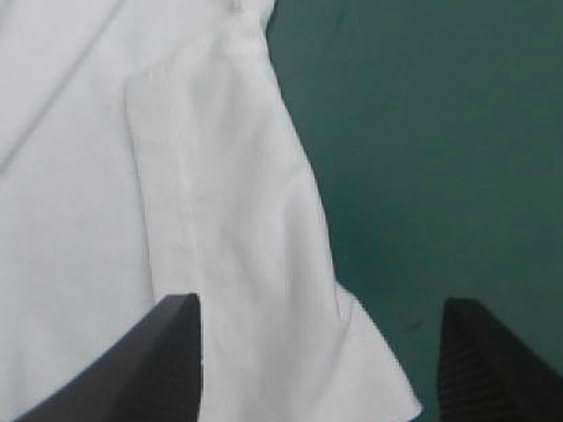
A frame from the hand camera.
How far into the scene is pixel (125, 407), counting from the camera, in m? Around 0.085 meters.
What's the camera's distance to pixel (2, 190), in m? Around 0.314 meters.
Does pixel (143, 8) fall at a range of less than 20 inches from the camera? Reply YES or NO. YES.
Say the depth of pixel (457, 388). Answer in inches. Around 4.3 inches.
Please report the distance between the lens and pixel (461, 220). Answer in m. Around 0.305 meters.
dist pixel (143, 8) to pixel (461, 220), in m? Around 0.177 meters.
